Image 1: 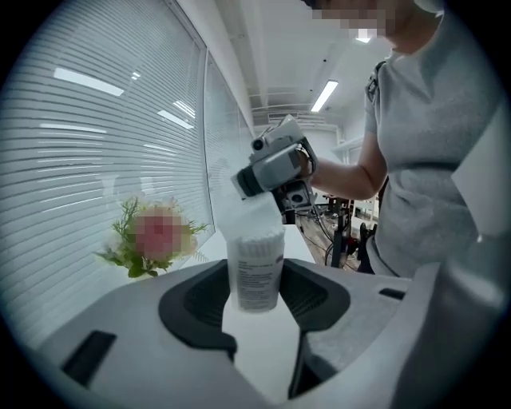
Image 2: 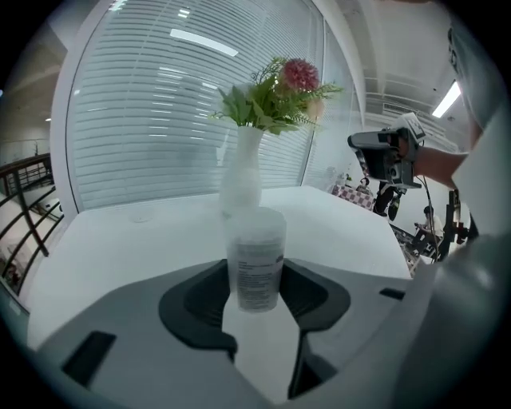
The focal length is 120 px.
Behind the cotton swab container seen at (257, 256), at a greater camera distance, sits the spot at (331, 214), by 34.8 centimetres.
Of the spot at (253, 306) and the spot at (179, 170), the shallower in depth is the spot at (253, 306).
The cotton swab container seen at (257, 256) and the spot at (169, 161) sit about 35.3 centimetres from each other.
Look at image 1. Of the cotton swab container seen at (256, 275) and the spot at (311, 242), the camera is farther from the spot at (311, 242).
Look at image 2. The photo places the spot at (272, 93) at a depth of 16.8 centimetres.
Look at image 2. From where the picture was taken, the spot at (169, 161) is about 28.4 centimetres away.
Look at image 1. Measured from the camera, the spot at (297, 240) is 68.8 centimetres away.
